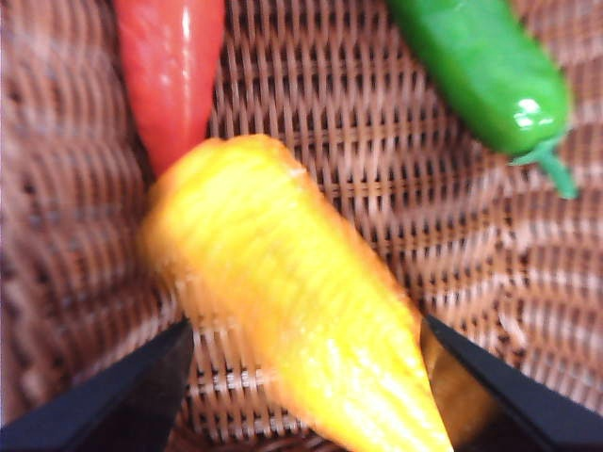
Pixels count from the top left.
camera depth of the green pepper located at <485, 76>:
14.3 cm
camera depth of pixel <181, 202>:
11.8 cm
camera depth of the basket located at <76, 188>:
11.1 cm
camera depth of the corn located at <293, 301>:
12.1 cm
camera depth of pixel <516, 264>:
17.4 cm
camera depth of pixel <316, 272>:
12.1 cm
